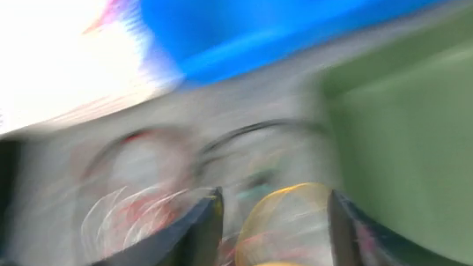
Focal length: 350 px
Which way should the gripper drift, left or right, to steer clear of the green tray at [447, 117]?
Left.
To get the green tray at [447, 117] more centred, should the arm rotate the camera a bit right?
Yes.
